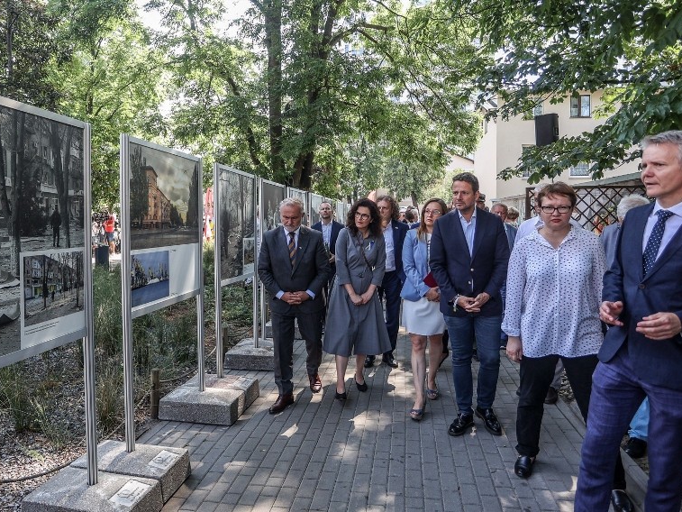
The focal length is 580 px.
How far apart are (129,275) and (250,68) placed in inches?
566

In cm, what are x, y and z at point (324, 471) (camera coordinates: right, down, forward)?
(-12, 160, 432)

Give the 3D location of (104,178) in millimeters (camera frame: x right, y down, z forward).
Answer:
(-7464, -2465, 18444)

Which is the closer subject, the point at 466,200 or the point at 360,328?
the point at 466,200

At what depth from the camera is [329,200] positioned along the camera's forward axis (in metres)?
16.1

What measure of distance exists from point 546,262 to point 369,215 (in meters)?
2.46

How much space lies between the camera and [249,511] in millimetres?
3711

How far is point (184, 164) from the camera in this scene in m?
5.11

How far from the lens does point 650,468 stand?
2946 millimetres

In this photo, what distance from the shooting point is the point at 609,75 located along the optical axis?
7.49 metres

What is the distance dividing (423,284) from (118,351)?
166 inches

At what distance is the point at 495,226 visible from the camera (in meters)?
5.03

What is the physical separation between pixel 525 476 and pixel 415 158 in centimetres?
1495

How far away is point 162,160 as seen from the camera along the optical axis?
15.3 ft

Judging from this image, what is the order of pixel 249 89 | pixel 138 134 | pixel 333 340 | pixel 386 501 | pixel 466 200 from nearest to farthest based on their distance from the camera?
pixel 386 501
pixel 466 200
pixel 333 340
pixel 249 89
pixel 138 134

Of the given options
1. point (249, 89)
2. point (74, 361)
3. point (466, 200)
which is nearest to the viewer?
point (466, 200)

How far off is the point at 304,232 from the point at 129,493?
308cm

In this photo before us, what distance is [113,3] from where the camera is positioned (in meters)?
14.1

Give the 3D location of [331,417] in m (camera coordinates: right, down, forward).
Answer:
(-0.09, 1.55, 5.58)

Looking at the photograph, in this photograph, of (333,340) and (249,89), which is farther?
(249,89)

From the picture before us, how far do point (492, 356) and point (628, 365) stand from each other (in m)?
2.02

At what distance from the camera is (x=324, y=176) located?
20.8m

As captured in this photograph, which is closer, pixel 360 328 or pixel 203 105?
pixel 360 328
